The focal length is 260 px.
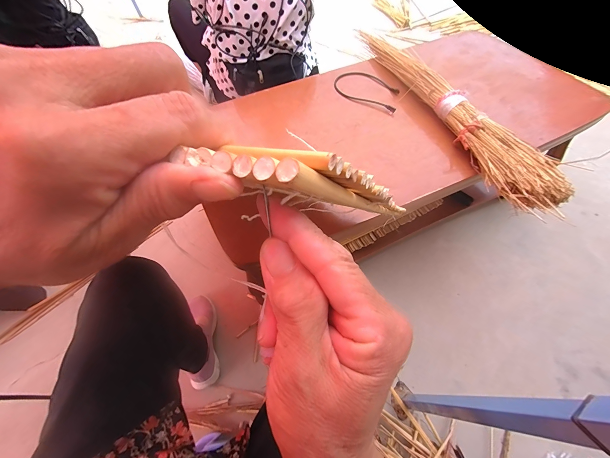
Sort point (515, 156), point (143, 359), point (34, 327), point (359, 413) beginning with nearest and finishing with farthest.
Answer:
point (359, 413) → point (143, 359) → point (515, 156) → point (34, 327)

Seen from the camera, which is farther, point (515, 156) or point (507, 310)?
point (507, 310)

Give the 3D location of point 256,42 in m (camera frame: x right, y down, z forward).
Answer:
(-0.161, -0.614, 0.852)

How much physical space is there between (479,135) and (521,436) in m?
0.754

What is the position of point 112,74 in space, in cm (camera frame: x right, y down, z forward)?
(-6.7, -5.3, 8.9)

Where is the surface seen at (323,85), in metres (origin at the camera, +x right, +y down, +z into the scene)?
(0.062, -0.473, 0.855)

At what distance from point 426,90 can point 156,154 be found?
0.833 metres

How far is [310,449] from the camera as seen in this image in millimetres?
110

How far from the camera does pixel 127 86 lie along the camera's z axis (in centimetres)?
9.2

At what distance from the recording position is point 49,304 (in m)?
0.864

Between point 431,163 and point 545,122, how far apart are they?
0.355 m

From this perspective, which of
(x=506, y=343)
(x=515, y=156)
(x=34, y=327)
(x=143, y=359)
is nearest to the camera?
(x=143, y=359)

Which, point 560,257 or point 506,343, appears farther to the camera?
point 560,257

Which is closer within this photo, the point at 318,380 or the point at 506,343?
the point at 318,380

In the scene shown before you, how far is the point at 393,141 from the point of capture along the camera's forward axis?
70.0cm

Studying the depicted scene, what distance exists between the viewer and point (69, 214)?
0.274 feet

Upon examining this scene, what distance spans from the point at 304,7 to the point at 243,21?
20.1 centimetres

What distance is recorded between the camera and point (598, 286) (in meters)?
0.804

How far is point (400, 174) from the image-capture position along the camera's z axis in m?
0.627

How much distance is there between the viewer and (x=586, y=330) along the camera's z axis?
0.735m

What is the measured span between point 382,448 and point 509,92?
1028mm

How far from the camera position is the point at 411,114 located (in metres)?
0.762

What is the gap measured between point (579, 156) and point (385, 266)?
1.063 metres
